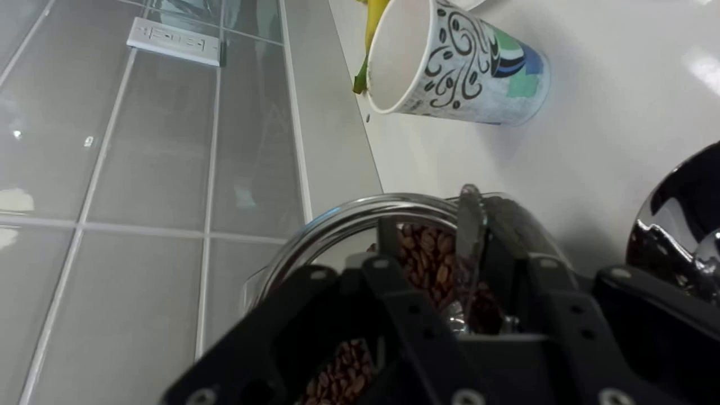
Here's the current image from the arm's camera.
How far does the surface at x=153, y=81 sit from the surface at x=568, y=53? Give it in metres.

~0.459 metres

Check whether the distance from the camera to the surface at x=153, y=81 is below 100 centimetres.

yes

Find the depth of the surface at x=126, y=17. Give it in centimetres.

~57.1 centimetres

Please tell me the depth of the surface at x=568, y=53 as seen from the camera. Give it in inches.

~11.4 inches

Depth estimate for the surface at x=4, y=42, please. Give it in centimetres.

~45.7 centimetres

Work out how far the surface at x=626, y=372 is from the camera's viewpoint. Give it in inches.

~2.9 inches

